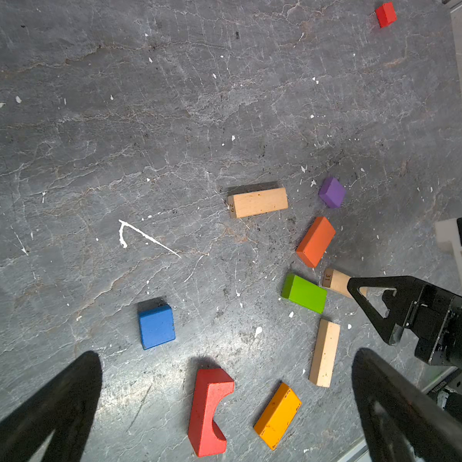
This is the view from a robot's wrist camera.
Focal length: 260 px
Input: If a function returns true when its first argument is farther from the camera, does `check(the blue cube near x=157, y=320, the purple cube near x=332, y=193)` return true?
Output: No
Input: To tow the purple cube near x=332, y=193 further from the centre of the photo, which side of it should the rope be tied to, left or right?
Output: Right
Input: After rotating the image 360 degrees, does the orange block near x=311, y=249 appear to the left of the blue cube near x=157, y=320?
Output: No
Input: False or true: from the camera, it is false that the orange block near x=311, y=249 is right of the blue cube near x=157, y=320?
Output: False
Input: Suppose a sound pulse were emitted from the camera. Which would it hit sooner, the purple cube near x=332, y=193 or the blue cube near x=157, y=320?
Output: The blue cube
